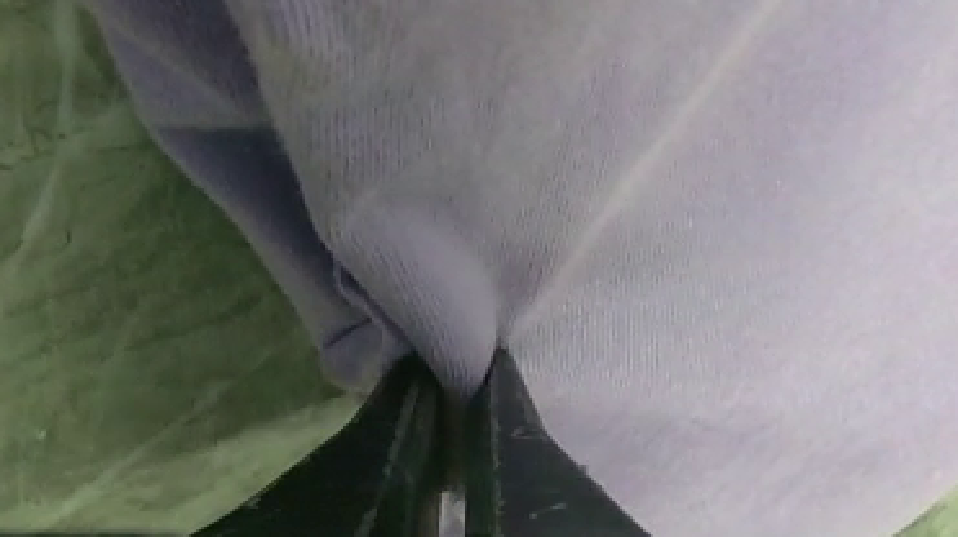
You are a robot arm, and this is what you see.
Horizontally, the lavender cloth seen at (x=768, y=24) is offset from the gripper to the right.
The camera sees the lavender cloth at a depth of 141 mm.
